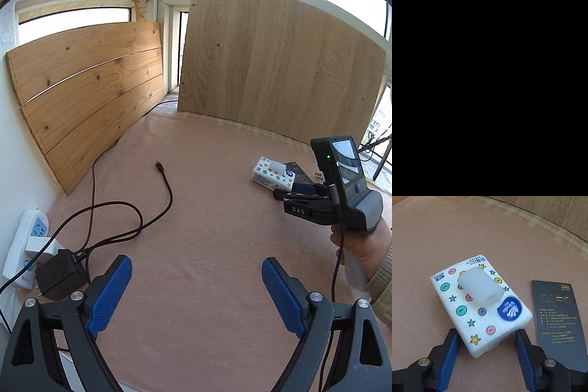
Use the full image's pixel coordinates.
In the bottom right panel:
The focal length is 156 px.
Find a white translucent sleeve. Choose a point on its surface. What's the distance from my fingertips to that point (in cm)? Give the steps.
Where the fingertips would meet: pixel (487, 335), depth ≈ 12.9 cm
White translucent sleeve: pixel (479, 291), depth ≈ 10.3 cm
Forward = object depth − fingertip depth = 10.3 − 12.9 = -2.6 cm
Right of the fingertips ≈ -0.5 cm
Down from the fingertips ≈ -3.8 cm
Total distance = √(forward² + right² + down²) = √((-2.6)² + (-0.5)² + (-3.8)²) = 4.6 cm
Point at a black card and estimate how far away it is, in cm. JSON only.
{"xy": [559, 325], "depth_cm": 13.2}
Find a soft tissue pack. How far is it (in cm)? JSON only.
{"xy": [481, 314], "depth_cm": 10.3}
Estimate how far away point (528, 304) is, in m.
0.14
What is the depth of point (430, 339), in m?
0.12
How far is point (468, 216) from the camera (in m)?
0.23
